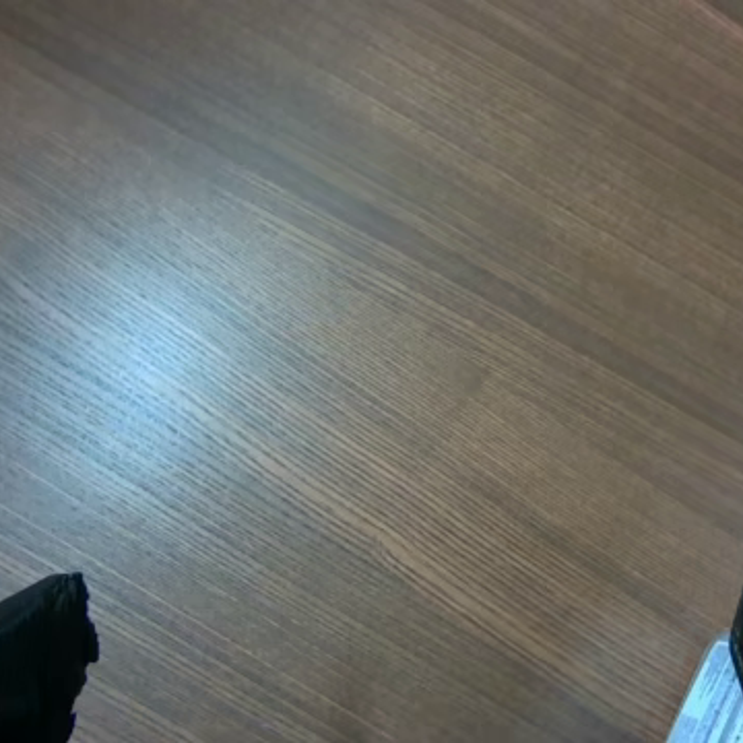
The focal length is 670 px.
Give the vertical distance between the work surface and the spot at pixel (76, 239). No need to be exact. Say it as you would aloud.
zero centimetres
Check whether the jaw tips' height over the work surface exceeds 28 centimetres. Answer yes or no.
no
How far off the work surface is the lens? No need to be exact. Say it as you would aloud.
thirty centimetres
